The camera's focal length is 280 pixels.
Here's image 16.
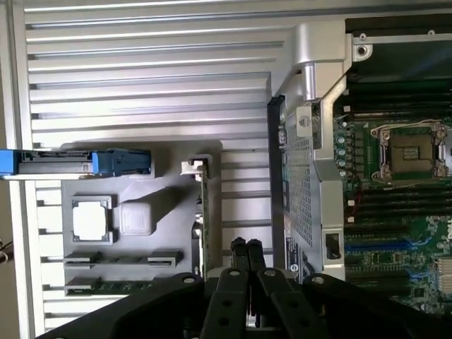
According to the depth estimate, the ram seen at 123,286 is 0.364 m from the camera.
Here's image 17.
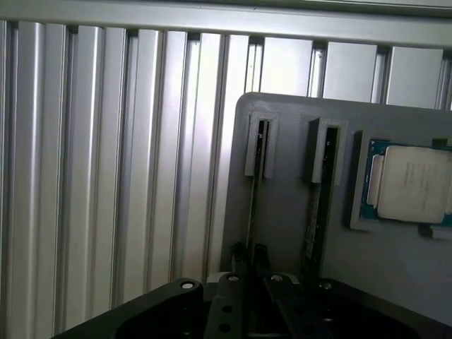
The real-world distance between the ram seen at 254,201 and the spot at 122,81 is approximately 0.116 m.
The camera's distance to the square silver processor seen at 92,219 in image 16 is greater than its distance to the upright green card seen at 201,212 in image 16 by 0.061 m.
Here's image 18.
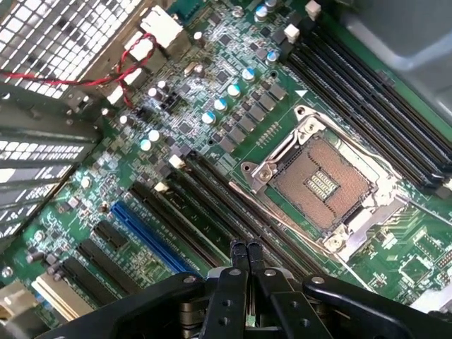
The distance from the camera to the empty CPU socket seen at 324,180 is 0.199 m.
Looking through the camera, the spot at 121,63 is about 0.182 m away.
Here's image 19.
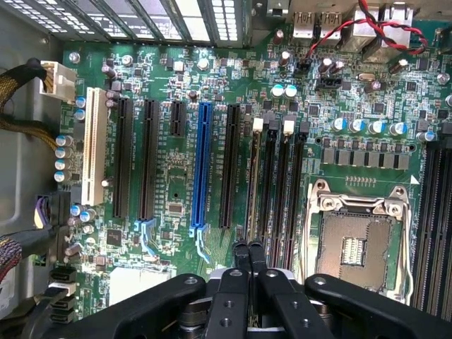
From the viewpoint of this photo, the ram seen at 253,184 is 0.205 m away.
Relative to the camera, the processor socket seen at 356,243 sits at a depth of 0.203 m.
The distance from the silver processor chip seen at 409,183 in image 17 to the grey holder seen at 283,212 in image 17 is 0.072 m.
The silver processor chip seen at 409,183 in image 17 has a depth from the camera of 0.154 m.
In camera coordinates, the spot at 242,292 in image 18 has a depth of 0.094 m.
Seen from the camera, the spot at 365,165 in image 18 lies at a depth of 0.198 m.
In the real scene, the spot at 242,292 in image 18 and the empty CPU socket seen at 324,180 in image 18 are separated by 0.129 m, point to point.
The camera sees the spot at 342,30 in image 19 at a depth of 0.183 m.
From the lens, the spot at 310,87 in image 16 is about 0.212 m away.
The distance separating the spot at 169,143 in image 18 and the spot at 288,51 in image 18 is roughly 0.105 m.
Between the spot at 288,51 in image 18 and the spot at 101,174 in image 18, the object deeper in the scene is the spot at 101,174 in image 18.
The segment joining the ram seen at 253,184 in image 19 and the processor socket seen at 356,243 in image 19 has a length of 0.088 m.
